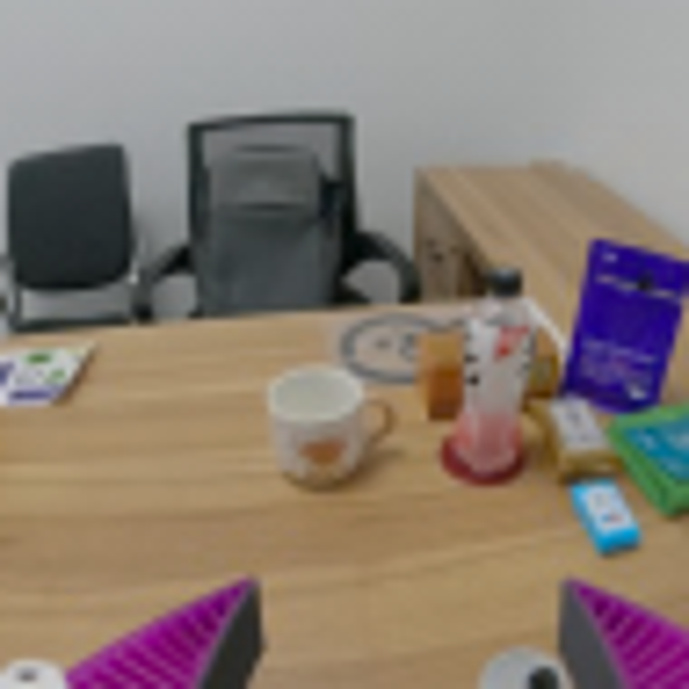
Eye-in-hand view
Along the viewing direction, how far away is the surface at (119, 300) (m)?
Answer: approx. 1.97 m
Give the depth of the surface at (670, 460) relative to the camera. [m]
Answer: approx. 0.57 m
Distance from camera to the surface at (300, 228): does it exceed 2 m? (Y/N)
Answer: N
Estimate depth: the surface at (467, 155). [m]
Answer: approx. 1.92 m
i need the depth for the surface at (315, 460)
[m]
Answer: approx. 0.58 m
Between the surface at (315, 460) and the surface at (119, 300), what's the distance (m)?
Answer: approx. 1.58 m
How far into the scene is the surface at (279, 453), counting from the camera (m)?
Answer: approx. 0.61 m
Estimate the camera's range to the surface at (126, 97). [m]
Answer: approx. 1.71 m
